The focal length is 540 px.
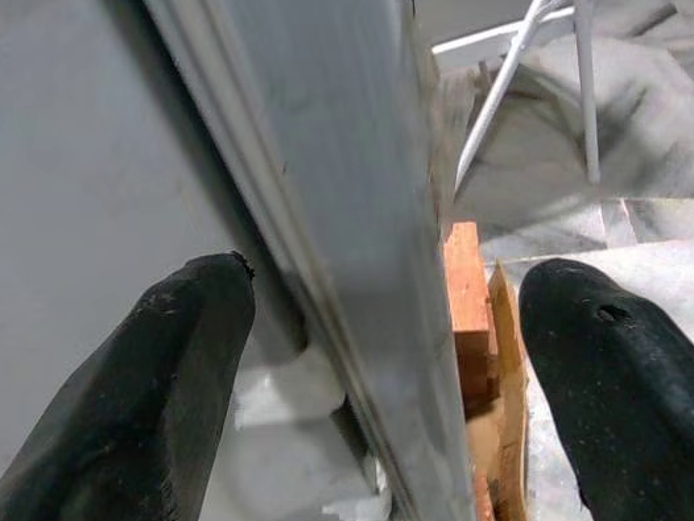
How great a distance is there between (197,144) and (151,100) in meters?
0.011

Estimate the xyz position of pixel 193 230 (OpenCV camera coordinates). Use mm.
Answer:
(-31, -6, 106)

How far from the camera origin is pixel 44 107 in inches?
3.41

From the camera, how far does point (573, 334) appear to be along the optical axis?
8.0cm

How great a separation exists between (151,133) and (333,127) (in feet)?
0.105

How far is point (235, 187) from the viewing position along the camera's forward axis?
0.103 meters

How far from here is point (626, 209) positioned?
94.2cm

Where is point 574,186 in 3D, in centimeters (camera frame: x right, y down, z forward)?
(42.6, -13.8, 98.6)

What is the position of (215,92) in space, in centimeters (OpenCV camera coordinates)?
(-2.1, -2.7, 8.7)

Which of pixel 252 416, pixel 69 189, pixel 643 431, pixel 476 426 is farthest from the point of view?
pixel 476 426

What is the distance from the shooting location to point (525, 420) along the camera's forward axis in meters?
0.756

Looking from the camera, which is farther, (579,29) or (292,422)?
(579,29)

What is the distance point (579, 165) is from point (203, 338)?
106.3cm

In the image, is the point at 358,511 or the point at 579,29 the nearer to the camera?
the point at 358,511

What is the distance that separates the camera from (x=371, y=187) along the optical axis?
113 mm

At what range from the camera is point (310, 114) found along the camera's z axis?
9.4 cm

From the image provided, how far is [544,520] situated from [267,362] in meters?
0.700

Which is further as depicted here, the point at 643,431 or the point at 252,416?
the point at 252,416

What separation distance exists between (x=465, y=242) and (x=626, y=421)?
0.724 m

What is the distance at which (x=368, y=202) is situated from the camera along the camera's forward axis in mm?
114

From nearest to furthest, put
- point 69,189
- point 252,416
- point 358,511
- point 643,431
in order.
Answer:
point 643,431 → point 69,189 → point 252,416 → point 358,511

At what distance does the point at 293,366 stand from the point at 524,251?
843 millimetres

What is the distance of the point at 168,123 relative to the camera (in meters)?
0.091
